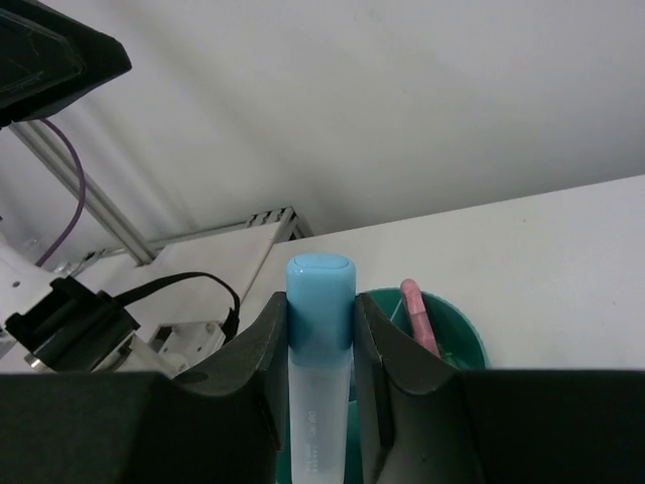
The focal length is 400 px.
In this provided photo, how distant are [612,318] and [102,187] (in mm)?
864

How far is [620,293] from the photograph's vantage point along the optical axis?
310mm

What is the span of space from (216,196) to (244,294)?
266 millimetres

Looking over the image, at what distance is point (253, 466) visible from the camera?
0.07m

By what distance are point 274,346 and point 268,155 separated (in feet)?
1.86

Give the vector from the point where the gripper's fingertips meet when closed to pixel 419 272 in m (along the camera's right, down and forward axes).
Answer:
(0.099, 0.006, 0.276)

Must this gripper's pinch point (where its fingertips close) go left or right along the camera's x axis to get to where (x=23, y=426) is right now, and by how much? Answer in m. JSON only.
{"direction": "left", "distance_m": 0.021}

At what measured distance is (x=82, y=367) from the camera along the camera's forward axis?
35.1cm

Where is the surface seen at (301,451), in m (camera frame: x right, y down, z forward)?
(-0.011, 0.083, 0.160)

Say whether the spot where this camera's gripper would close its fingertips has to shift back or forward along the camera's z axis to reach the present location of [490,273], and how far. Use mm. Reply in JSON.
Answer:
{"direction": "forward", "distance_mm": 233}

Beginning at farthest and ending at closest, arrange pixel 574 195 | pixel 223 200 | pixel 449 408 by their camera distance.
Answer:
pixel 223 200 → pixel 574 195 → pixel 449 408

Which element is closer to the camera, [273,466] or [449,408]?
[449,408]

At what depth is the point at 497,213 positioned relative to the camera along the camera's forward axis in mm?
441

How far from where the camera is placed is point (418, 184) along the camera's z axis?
1.906 ft

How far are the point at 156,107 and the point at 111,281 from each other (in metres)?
0.34

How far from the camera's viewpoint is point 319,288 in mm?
132

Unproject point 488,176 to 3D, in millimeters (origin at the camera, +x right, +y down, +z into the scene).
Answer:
(216, -95, 540)

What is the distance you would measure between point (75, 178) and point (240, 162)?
0.26 m

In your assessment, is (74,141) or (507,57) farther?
(74,141)

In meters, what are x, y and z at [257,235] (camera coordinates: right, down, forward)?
(-0.115, -0.018, 0.633)

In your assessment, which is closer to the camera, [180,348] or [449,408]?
[449,408]

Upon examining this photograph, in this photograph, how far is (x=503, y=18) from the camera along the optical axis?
1.371 ft

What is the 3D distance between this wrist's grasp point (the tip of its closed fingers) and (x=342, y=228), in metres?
0.54

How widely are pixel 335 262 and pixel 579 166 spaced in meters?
0.48

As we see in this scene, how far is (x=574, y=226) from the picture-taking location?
380mm

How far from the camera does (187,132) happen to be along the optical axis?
64.5 cm

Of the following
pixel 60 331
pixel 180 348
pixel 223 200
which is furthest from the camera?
pixel 223 200
